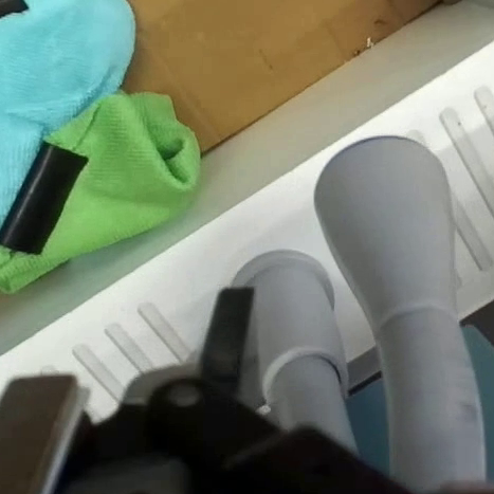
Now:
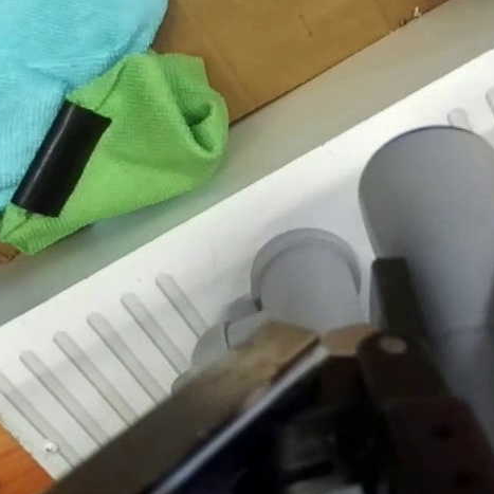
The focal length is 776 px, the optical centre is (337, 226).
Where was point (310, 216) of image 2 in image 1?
[282, 238]
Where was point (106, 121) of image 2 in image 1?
[83, 159]
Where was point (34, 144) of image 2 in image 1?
[15, 185]
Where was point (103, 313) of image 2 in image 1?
[87, 344]
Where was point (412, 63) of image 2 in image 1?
[368, 91]
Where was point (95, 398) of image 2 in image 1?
hidden
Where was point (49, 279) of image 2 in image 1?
[33, 315]
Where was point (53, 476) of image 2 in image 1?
out of view
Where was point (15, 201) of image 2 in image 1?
out of view
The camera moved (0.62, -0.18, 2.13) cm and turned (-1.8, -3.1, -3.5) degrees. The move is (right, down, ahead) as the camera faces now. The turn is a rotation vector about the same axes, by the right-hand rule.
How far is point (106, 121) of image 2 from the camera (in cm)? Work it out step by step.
Same point in image 1: (83, 159)
Lens distortion: small
With the camera's turn undone = (83, 159) rotated by (1.8, 3.1, 3.5) degrees = (133, 122)
Parallax in x = 133 - 106 = 27 px
Pixels from centre = 133 - 337 = -204 px
Depth = (focal length * move right - pixels from centre * move ahead) / parallax = (776 * 0.62 - (-204) * 2.13) / 27 = (481.12 - (-434.52)) / 27 = 915.64 / 27 = 33.9 cm
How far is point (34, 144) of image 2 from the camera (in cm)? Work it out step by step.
Same point in image 1: (15, 185)
Lens distortion: small
With the camera's turn undone = (15, 185) rotated by (1.8, 3.1, 3.5) degrees = (66, 144)
Parallax in x = 66 - 34 = 32 px
Pixels from centre = 66 - 337 = -271 px
Depth = (focal length * move right - pixels from centre * move ahead) / parallax = (776 * 0.62 - (-271) * 2.13) / 32 = (481.12 - (-577.23)) / 32 = 1058.35 / 32 = 33.1 cm
